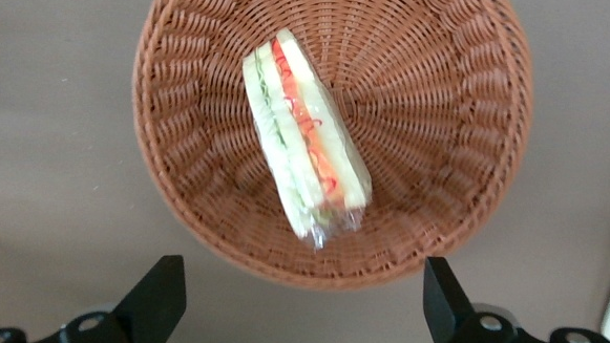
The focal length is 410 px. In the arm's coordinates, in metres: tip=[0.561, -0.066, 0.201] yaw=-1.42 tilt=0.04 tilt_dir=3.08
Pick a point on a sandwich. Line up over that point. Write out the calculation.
Sandwich: at (305, 137)
Where the gripper would land: (317, 192)
Offset right in the picture ~ -0.009 m
Offset up in the picture ~ 0.027 m
Picture right, in the arm's axes = (cos(yaw), sin(yaw)) = (cos(-1.42), sin(-1.42)) = (0.150, -0.989)
Picture up, in the arm's axes = (-sin(yaw), cos(yaw)) = (0.989, 0.150)
Move = offset right * picture right + offset up * picture up = -0.009 * (0.150, -0.989) + 0.027 * (0.989, 0.150) = (0.025, 0.013) m
New position = tip + move = (0.561, -0.066) + (0.025, 0.013) = (0.586, -0.053) m
Length of the move = sqrt(0.025**2 + 0.013**2) = 0.028 m
Lined up before the move (within 0.02 m)? 0.028 >= 0.02, so no
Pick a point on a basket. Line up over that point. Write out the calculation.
Basket: at (440, 33)
Where the gripper would land: (317, 192)
Offset right in the picture ~ 0.095 m
Offset up in the picture ~ 0.095 m
Picture right, in the arm's axes = (cos(yaw), sin(yaw)) = (cos(-1.42), sin(-1.42)) = (0.150, -0.989)
Picture up, in the arm's axes = (-sin(yaw), cos(yaw)) = (0.989, 0.150)
Move = offset right * picture right + offset up * picture up = 0.095 * (0.150, -0.989) + 0.095 * (0.989, 0.150) = (0.108, -0.080) m
New position = tip + move = (0.561, -0.066) + (0.108, -0.080) = (0.669, -0.146) m
Length of the move = sqrt(0.108**2 + (-0.080)**2) = 0.134 m
Lined up before the move (within 0.02 m)? 0.134 >= 0.02, so no
